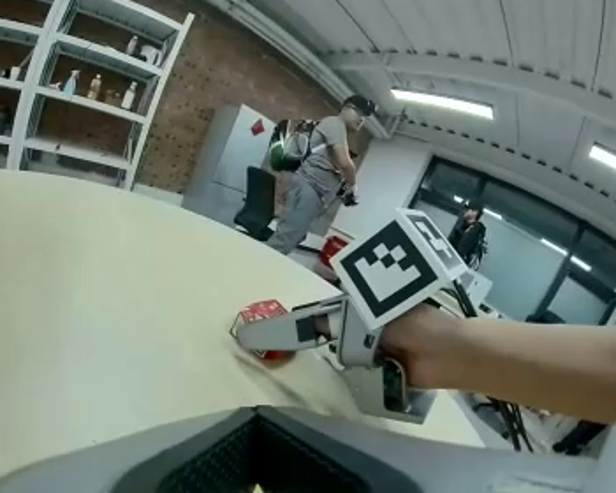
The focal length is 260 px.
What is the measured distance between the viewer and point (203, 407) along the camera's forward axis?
6.46 inches

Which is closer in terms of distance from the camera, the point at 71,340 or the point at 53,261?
the point at 71,340

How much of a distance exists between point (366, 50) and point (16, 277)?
3.766m

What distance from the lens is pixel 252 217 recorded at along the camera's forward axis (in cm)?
250.0

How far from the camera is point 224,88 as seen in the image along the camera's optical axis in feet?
9.190

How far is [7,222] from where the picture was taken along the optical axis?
0.211 m

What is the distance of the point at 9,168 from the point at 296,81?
3418 millimetres

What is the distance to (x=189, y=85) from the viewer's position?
2509 millimetres

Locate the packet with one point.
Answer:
(266,310)

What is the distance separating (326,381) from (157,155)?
10.054 feet

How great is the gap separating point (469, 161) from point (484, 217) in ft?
2.914

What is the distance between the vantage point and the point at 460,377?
20.4 cm

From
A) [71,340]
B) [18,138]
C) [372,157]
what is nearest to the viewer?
[71,340]

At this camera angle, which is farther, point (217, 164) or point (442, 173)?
point (442, 173)

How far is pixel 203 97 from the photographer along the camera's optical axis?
267.9cm

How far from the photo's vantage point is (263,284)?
1.470 feet

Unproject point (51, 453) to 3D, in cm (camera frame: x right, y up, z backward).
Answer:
(-12.9, -10.8, -7.3)

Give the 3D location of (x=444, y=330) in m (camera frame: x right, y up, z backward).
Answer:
(0.115, -0.066, -0.210)
